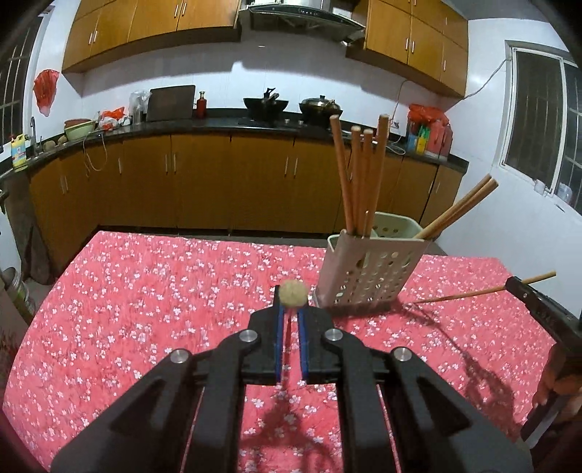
Query: Distance between the surface at (378, 170) and the surface at (127, 221) please
In metres, please.
Result: 1.74 metres
Query: i need the depth for the surface at (422, 101)
In metres, please.
Result: 1.65 metres
Query: Which is at less depth: the surface at (375, 171) or the surface at (223, 206)?
Result: the surface at (375, 171)
Query: How far into the scene is the surface at (127, 221), counting from the camera in metres?
Result: 1.34 metres
Query: Say the depth of the surface at (262, 214). In metres, please.
Result: 1.50 metres
Query: Depth reading at the surface at (378, 170) in metres?
Result: 0.17 metres
